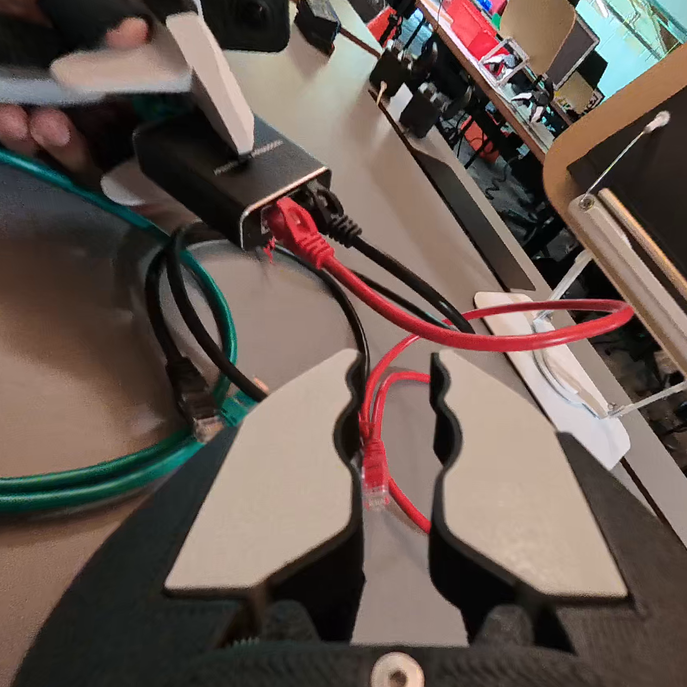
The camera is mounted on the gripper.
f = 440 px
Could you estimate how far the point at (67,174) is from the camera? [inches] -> Close to 9.3 in.
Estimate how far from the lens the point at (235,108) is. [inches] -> Estimated at 7.1 in.
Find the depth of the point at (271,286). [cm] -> Looks like 29.1 cm.
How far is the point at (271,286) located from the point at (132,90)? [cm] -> roughly 12.8 cm
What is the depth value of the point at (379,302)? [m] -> The depth is 0.165 m.
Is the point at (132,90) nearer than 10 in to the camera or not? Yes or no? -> yes
